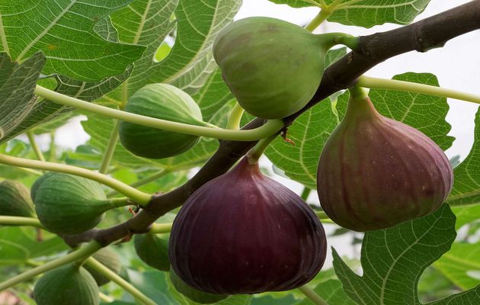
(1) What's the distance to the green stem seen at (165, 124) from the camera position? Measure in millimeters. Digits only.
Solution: 366
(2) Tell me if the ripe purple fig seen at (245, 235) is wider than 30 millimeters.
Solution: Yes
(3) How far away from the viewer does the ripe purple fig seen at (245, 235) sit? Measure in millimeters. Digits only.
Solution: 341
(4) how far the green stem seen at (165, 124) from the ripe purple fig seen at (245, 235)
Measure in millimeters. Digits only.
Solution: 52
